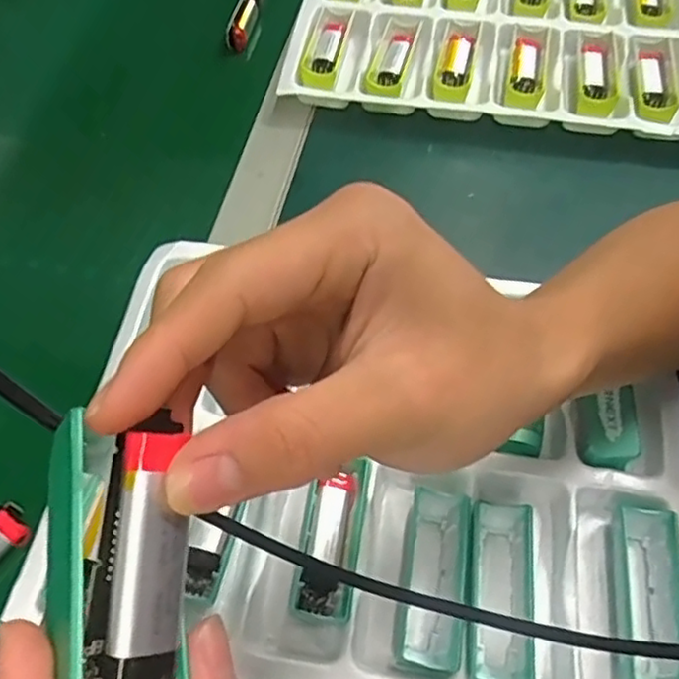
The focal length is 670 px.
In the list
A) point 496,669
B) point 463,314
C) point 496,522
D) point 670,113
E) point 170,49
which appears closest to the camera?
point 463,314

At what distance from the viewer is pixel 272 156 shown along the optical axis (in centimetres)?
48.7

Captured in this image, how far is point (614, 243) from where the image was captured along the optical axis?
0.947 ft

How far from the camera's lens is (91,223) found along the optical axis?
495 mm

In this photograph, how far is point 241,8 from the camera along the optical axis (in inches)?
22.10

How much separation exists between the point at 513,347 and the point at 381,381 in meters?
0.045

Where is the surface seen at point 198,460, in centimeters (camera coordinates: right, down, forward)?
(-3.1, 2.7, 15.0)

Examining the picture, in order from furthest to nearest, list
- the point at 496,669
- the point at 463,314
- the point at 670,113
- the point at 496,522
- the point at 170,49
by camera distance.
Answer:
the point at 170,49, the point at 670,113, the point at 496,522, the point at 496,669, the point at 463,314

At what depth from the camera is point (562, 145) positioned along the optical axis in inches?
19.12

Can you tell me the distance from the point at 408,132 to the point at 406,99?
2.4 cm

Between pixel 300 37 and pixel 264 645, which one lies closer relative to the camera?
pixel 264 645

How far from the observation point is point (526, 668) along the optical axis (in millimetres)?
293

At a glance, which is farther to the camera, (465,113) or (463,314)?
(465,113)

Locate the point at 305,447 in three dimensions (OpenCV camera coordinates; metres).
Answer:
(-0.008, 0.024, 0.151)

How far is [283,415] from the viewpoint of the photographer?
0.151m

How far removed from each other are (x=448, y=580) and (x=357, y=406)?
0.205 meters

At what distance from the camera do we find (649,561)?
0.328 metres

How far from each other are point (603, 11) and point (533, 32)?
68 mm

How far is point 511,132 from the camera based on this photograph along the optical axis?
19.29 inches

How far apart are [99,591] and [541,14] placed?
1.769 ft

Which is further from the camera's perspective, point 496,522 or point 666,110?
point 666,110

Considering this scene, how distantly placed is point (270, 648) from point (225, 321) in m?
0.218

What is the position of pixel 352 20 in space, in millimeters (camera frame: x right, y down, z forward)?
(11, -252, 533)
